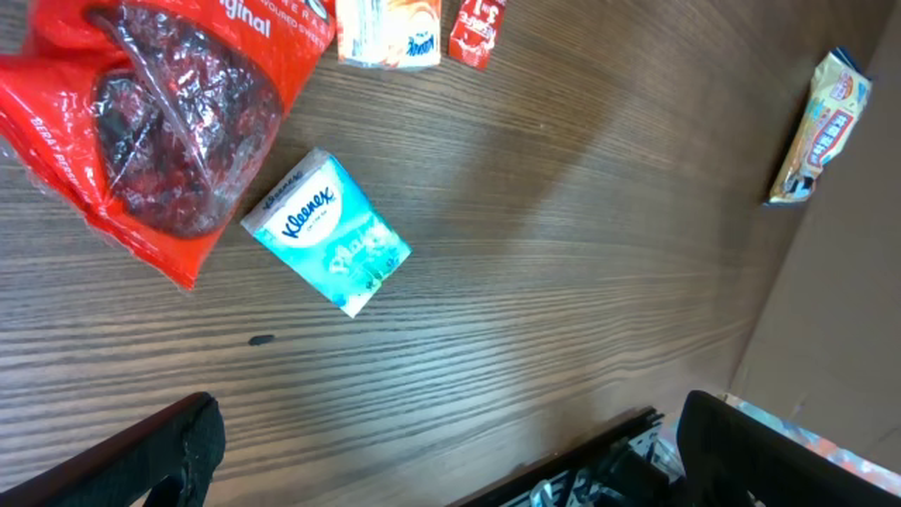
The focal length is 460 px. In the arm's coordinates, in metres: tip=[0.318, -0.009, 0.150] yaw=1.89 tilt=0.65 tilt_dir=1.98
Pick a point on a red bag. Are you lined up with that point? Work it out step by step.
Red bag: pixel (151, 85)
Where the gripper would land if lowered straight down: (251, 225)
Error right in the image ≈ -0.029 m
Error up in the image ≈ 0.061 m
Image right, in the arm's axes = (cos(yaw), sin(yaw)) = (cos(1.89), sin(1.89)) = (-0.314, 0.949)
Image up, in the arm's axes = (-sin(yaw), cos(yaw)) = (-0.949, -0.314)
Move = error right × image right + error up × image up = -0.029 × (-0.314, 0.949) + 0.061 × (-0.949, -0.314) = (-0.049, -0.047) m
New position = tip + move = (0.318, -0.009) + (-0.049, -0.047) = (0.269, -0.056) m
Distance to move = √((-0.049)² + (-0.047)²) = 0.068 m
Lined up (within 0.02 m)? 0.068 ≥ 0.02, so no
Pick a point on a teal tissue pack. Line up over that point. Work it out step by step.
Teal tissue pack: pixel (317, 224)
Where the gripper would land if lowered straight down: (251, 225)
Error right in the image ≈ 0.027 m
Error up in the image ≈ -0.002 m
Image right, in the arm's axes = (cos(yaw), sin(yaw)) = (cos(1.89), sin(1.89)) = (-0.314, 0.949)
Image up, in the arm's axes = (-sin(yaw), cos(yaw)) = (-0.949, -0.314)
Move = error right × image right + error up × image up = 0.027 × (-0.314, 0.949) + (-0.002) × (-0.949, -0.314) = (-0.007, 0.026) m
New position = tip + move = (0.318, -0.009) + (-0.007, 0.026) = (0.311, 0.017) m
Distance to move = √((-0.007)² + 0.026²) = 0.027 m
Lined up before moving (within 0.02 m)? 0.027 ≥ 0.02, so no
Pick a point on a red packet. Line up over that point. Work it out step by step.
Red packet: pixel (476, 27)
Where the gripper would land if lowered straight down: (251, 225)
Error right in the image ≈ 0.140 m
Error up in the image ≈ 0.086 m
Image right, in the arm's axes = (cos(yaw), sin(yaw)) = (cos(1.89), sin(1.89)) = (-0.314, 0.949)
Image up, in the arm's axes = (-sin(yaw), cos(yaw)) = (-0.949, -0.314)
Move = error right × image right + error up × image up = 0.140 × (-0.314, 0.949) + 0.086 × (-0.949, -0.314) = (-0.126, 0.106) m
New position = tip + move = (0.318, -0.009) + (-0.126, 0.106) = (0.192, 0.097) m
Distance to move = √((-0.126)² + 0.106²) = 0.165 m
Lined up before moving (within 0.02 m)? 0.165 ≥ 0.02, so no
